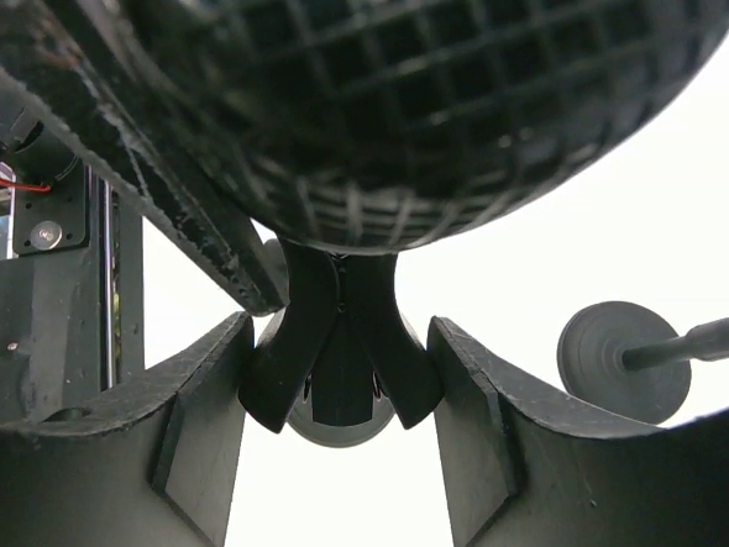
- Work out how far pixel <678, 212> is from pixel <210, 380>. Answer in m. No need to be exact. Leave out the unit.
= 0.52
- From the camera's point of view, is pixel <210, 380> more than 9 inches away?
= No
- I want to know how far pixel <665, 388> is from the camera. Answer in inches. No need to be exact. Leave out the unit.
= 16
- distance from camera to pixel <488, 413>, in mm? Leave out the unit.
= 77
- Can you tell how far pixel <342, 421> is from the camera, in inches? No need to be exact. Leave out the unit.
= 5
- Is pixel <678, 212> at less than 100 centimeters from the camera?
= Yes
